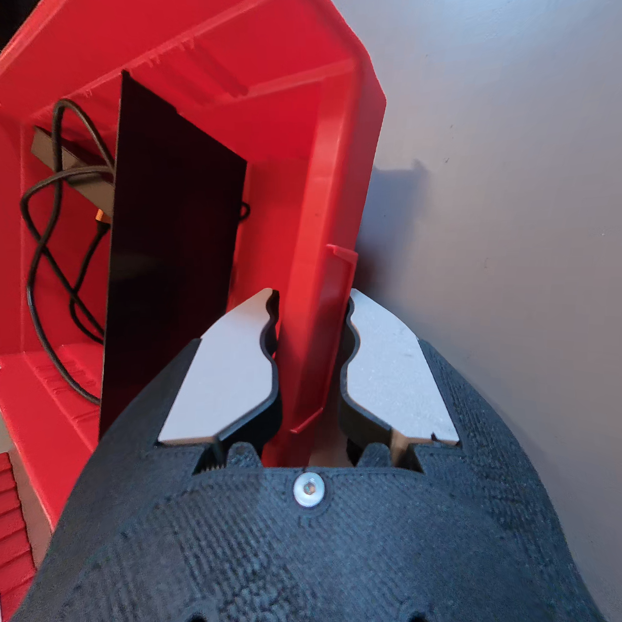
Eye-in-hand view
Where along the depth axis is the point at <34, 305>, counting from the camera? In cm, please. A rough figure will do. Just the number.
23
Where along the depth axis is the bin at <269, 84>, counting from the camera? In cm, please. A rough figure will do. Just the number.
10
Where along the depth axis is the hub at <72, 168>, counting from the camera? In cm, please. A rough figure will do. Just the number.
18
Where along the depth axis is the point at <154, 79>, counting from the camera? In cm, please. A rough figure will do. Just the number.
12
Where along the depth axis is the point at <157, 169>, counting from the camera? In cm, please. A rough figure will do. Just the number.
13
